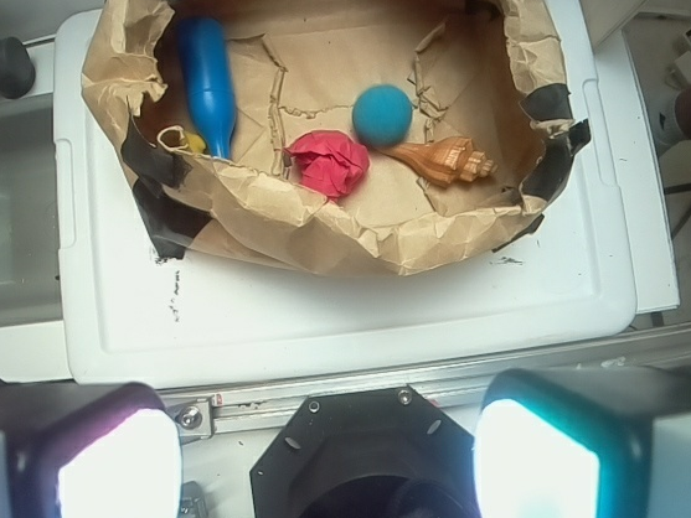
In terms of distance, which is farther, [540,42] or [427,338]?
[427,338]

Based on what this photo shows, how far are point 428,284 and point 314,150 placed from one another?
0.407ft

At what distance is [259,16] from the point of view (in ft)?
0.98

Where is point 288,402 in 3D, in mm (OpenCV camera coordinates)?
(-41, 104, 291)

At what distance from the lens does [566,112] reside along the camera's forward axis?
199mm

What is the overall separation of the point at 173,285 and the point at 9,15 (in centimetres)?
26.5

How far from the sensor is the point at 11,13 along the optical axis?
11.26 inches

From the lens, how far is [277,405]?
291mm

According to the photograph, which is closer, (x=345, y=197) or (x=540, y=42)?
(x=540, y=42)

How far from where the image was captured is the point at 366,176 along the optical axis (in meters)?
0.30

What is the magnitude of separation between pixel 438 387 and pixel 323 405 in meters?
0.08

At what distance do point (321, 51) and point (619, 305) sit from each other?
29.2cm

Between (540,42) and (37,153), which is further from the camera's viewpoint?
(37,153)

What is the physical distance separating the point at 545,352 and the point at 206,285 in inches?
9.89

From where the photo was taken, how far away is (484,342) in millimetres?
296

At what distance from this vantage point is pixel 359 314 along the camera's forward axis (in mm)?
294

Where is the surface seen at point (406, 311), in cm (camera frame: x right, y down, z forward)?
(4.4, 3.8, 29.6)

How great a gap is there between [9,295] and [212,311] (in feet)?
0.59

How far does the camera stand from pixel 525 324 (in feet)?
0.98

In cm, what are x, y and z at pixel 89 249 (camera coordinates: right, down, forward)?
(-19.0, -0.7, 28.8)

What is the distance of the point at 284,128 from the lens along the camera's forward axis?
0.984 ft
